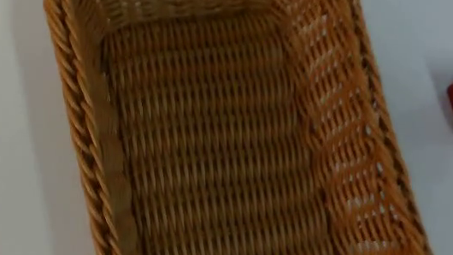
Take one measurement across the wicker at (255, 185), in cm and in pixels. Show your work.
True span ≈ 18.5 cm
Endpoints: (91, 217), (400, 157)
Apparent span = √((400 − 91)² + (217 − 157)²) = 315 px
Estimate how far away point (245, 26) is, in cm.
37.1
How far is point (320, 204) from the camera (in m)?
0.349
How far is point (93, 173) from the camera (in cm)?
27.5
